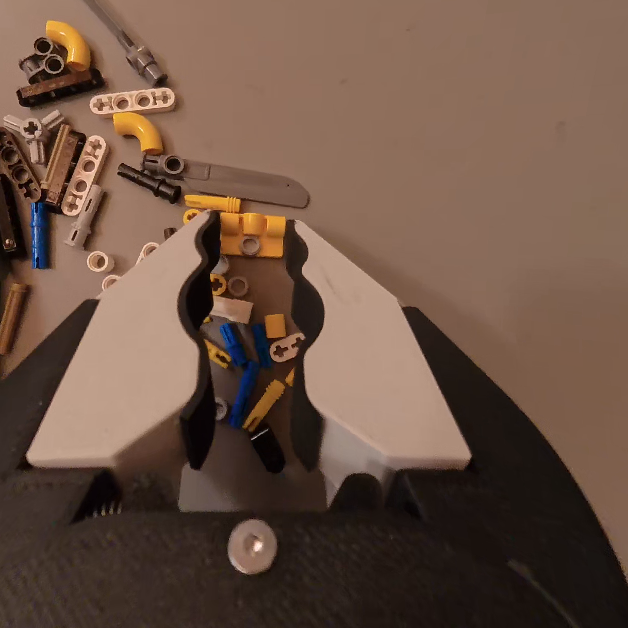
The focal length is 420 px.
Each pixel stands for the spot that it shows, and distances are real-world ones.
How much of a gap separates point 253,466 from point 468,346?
0.307ft

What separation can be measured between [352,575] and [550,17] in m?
0.22

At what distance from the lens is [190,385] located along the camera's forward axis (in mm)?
75

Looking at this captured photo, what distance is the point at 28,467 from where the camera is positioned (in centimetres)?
6.1

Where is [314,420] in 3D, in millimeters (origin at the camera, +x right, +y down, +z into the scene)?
(-1, 18, 75)

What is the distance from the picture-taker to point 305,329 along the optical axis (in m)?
0.11

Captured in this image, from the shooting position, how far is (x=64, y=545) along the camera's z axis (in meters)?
0.05

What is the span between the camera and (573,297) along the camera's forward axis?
180mm

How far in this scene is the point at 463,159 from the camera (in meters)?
0.17

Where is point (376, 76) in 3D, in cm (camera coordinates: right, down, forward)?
(2.4, -9.6, 16.1)

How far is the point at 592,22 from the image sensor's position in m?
0.18

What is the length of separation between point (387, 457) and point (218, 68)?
15.0cm

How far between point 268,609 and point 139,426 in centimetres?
3.3

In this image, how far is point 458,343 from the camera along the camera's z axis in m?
0.17

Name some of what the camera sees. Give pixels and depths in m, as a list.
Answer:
- grey table [461, 36]: 0.167 m
- small yellow connector block [252, 237]: 0.150 m
